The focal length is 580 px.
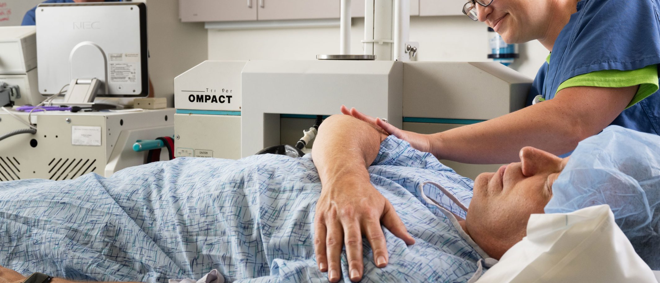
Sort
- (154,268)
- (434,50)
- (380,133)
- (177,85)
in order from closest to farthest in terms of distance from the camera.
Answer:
(154,268) < (380,133) < (177,85) < (434,50)

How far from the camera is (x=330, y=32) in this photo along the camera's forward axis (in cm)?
370

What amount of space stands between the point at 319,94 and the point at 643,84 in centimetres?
69

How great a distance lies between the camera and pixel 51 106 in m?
2.07

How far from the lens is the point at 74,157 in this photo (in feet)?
6.28

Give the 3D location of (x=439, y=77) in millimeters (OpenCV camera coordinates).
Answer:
(268, -157, 1426)

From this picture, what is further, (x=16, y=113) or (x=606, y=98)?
(x=16, y=113)

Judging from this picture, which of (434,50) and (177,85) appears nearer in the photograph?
(177,85)

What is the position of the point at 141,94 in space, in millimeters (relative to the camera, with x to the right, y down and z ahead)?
(-685, -173, 2129)

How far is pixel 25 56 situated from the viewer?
2199 millimetres

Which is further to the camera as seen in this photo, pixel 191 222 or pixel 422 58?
pixel 422 58

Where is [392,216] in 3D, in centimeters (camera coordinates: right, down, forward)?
(10, 11, 89)

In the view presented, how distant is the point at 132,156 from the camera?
6.51 ft

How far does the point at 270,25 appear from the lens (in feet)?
12.3

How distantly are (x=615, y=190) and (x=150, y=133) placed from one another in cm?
170

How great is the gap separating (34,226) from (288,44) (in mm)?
2951

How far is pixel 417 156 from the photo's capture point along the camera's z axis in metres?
1.20

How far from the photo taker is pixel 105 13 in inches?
81.9

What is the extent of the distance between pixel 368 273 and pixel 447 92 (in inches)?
28.8

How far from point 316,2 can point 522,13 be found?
92.5 inches

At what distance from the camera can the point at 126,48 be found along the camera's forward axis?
2.09 m

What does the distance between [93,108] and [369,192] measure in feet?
4.80

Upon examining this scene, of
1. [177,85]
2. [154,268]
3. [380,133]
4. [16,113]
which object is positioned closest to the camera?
[154,268]
